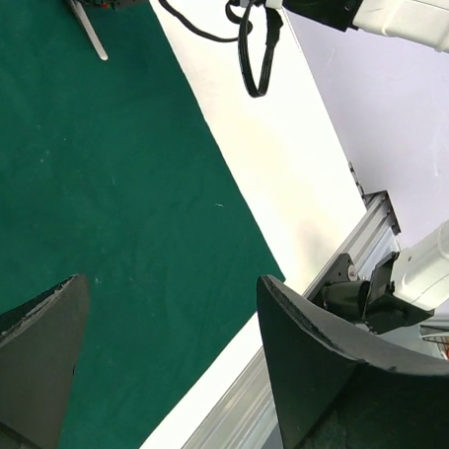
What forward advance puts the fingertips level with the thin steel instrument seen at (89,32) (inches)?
The thin steel instrument seen at (89,32): 12.7 in.
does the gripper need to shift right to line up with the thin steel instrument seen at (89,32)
Nope
